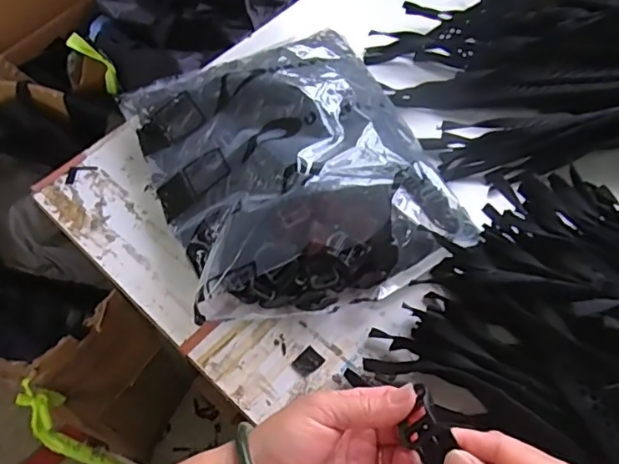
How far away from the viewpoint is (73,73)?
3.146ft

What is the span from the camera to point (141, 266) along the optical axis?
531mm

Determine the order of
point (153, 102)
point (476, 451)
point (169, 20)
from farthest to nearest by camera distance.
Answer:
point (169, 20) > point (153, 102) > point (476, 451)

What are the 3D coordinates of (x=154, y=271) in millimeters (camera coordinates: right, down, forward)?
(-151, 39, 527)

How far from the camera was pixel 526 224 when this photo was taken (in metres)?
0.478

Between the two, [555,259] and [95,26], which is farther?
[95,26]

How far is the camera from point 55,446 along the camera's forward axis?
2.453 feet

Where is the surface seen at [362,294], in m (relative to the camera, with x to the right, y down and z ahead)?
(0.048, 0.057, 0.499)

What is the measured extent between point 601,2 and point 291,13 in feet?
1.187

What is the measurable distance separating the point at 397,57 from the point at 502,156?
0.198 metres

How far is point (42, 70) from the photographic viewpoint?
1.166 metres

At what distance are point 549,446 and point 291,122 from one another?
1.144 feet

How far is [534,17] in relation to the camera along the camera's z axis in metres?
0.559

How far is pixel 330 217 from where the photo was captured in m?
0.496

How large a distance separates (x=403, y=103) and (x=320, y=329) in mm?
282

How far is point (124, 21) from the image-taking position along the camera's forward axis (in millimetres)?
908

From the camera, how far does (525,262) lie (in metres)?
0.470

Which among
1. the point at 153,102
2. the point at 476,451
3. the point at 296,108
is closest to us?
the point at 476,451

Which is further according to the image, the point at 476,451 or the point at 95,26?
the point at 95,26

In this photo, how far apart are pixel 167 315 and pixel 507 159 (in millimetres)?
363

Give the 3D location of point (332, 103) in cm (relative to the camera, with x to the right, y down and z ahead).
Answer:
(2.2, -12.3, 52.1)

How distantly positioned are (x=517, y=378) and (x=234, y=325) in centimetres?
24.0

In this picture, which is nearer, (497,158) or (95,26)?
(497,158)
